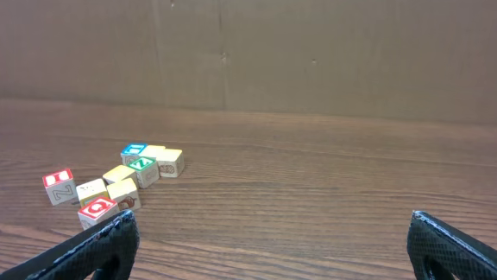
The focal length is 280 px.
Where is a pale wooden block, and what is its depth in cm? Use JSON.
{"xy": [59, 184], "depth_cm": 35.7}
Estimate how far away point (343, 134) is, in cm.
54.9
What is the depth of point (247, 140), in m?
0.523
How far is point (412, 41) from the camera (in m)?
0.548
